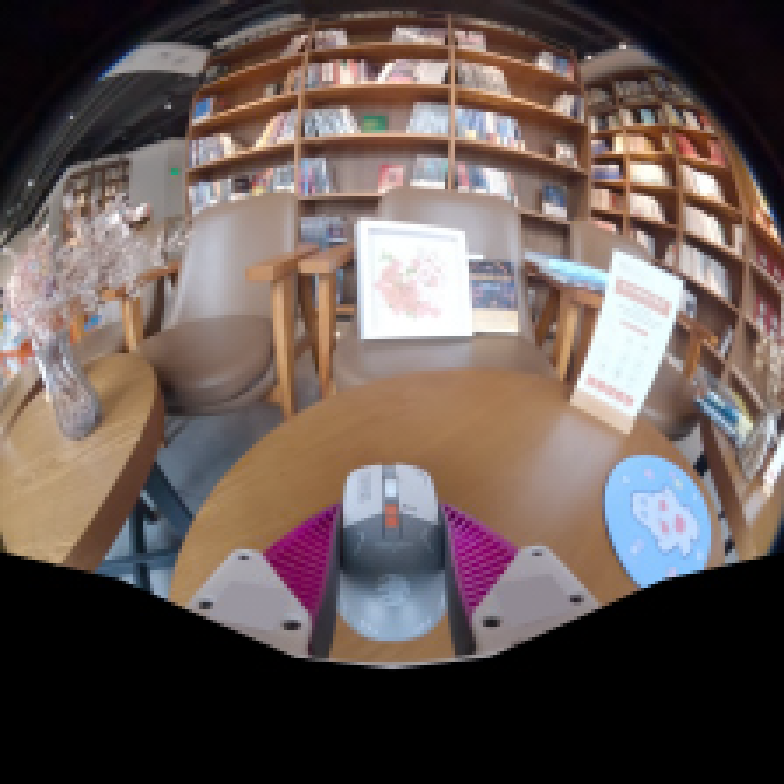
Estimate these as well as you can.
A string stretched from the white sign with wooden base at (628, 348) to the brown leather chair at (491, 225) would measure 0.666 m.
